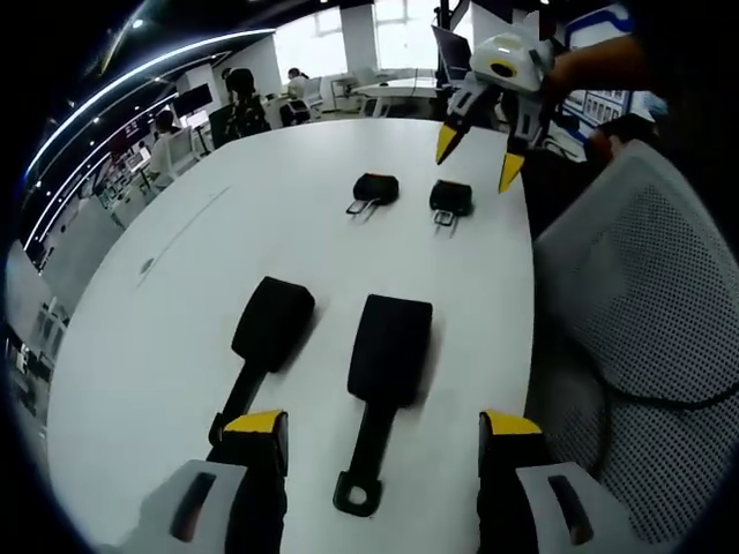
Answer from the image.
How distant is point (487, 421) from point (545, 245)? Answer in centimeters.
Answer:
Somewhere around 23.3 cm.
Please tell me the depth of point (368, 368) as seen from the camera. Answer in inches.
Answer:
6.0 in or so.
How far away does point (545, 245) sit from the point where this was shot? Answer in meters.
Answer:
About 0.232 m.
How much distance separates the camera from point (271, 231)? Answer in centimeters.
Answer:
Somewhere near 29.2 cm.
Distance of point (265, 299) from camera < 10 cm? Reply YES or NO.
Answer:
NO
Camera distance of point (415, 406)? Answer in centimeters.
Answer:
Its depth is about 15.8 cm.
